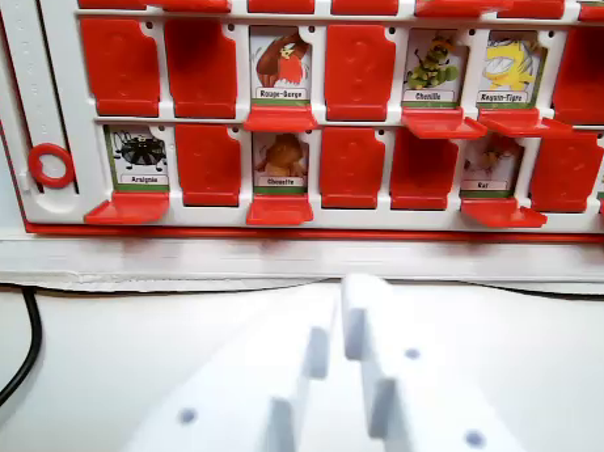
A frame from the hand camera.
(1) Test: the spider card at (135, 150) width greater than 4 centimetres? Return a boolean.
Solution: False
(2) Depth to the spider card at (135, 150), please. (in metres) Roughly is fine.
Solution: 0.20
